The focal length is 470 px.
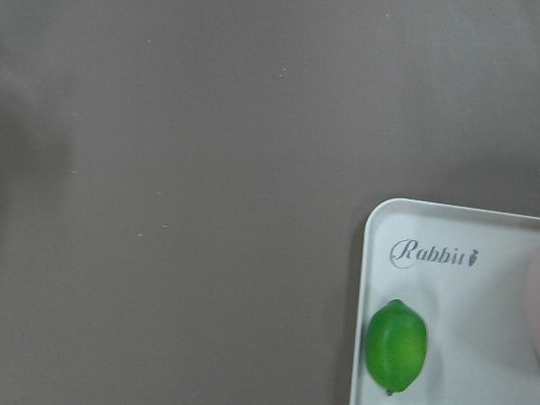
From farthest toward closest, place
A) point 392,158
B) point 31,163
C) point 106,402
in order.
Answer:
point 392,158
point 31,163
point 106,402

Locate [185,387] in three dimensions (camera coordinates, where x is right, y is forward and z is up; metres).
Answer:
(-0.068, 0.387, -0.149)

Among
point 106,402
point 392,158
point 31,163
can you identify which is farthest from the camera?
point 392,158

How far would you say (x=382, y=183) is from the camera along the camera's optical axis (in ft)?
1.46

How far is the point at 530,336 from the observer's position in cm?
43.4

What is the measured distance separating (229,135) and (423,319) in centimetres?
24.2

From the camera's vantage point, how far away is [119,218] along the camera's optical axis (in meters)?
0.40

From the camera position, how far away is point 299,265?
41.8 centimetres

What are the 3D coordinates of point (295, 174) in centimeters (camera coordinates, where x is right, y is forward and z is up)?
(2.3, 43.3, 2.6)

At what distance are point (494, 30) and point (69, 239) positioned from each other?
18.43 inches

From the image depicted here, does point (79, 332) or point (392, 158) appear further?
point (392, 158)

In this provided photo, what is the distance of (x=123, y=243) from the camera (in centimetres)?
40.1

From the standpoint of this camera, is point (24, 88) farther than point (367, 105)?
No

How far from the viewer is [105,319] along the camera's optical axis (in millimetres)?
388

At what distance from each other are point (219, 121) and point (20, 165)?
0.17 meters

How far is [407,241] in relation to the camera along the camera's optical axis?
43.5 centimetres

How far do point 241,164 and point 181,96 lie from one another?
8.3 cm

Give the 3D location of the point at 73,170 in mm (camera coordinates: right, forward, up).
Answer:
(-166, 407, 27)

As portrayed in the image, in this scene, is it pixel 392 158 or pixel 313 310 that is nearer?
pixel 313 310

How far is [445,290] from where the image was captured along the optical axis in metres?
0.43

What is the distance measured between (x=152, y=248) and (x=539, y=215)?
0.37 meters

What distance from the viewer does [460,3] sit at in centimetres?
49.4

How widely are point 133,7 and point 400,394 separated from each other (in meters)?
0.42
